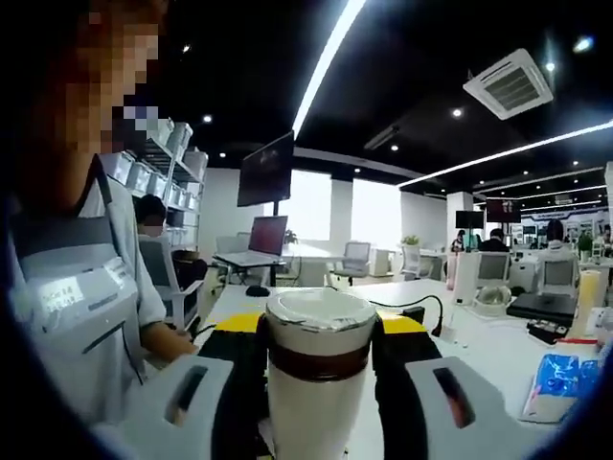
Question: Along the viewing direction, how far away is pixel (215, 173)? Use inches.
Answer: 173.6 inches

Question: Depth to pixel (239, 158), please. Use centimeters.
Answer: 446.9 centimeters

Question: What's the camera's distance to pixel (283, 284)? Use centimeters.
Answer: 298.5 centimeters

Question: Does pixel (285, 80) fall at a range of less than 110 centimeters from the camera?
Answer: no

